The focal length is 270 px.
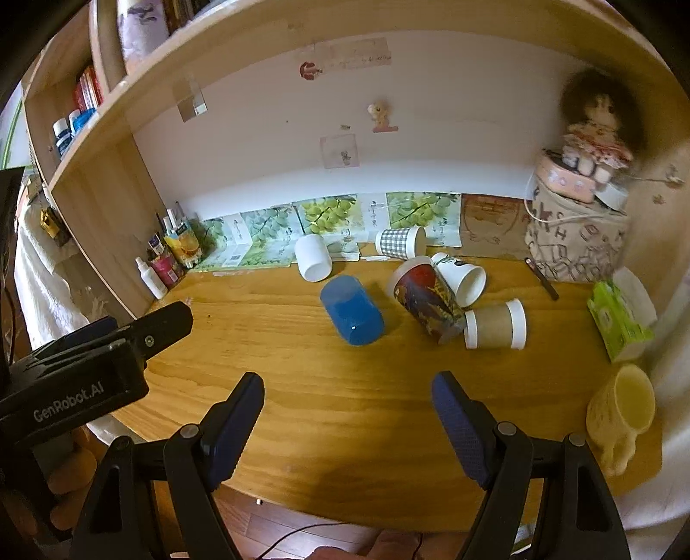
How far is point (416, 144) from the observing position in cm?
41.4

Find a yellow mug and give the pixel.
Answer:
(621,409)

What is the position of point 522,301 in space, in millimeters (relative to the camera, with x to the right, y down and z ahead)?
(297, -4, 387)

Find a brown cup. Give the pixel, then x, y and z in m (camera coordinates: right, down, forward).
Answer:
[495,325], at (0.192, 0.028, 0.311)

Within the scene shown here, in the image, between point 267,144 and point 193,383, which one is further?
point 267,144

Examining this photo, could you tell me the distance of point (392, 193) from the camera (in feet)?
1.644

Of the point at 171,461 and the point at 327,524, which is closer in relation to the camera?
the point at 171,461

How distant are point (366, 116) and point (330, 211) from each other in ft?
0.751

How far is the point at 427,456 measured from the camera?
0.875ft

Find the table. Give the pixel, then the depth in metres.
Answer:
[345, 430], 0.309 metres

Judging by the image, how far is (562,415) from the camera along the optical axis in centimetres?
24.8

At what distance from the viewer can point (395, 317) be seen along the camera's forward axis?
0.419 meters

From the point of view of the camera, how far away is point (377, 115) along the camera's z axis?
15.25 inches

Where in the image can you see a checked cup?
(398, 241)

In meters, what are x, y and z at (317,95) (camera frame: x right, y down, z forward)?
(-0.057, -0.377, 0.371)

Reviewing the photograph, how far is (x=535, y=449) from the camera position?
0.061 m

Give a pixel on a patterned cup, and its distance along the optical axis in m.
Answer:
[425, 299], 0.351 m

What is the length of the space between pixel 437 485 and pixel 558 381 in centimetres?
22.4

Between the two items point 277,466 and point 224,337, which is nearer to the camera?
point 277,466

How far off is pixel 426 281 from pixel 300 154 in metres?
0.357

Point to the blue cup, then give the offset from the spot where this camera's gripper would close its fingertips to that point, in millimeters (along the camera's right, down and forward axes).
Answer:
(352, 316), offset (3, -18, 243)

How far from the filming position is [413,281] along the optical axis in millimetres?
365

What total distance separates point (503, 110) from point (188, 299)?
780 millimetres
